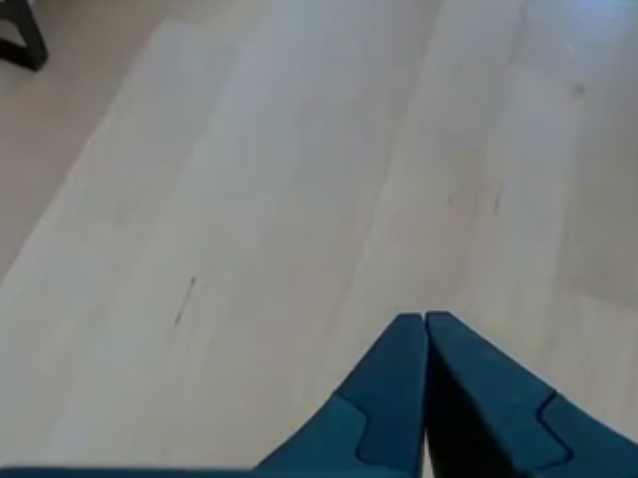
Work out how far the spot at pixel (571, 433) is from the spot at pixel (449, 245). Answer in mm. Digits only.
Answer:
251
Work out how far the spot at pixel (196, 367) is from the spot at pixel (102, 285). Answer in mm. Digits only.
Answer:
55
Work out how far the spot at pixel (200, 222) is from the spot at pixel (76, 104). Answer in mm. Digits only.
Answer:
88
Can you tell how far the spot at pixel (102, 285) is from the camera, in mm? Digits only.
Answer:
285
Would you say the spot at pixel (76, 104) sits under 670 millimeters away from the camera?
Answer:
Yes.
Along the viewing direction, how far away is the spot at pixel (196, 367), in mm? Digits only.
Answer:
274
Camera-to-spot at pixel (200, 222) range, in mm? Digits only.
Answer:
302
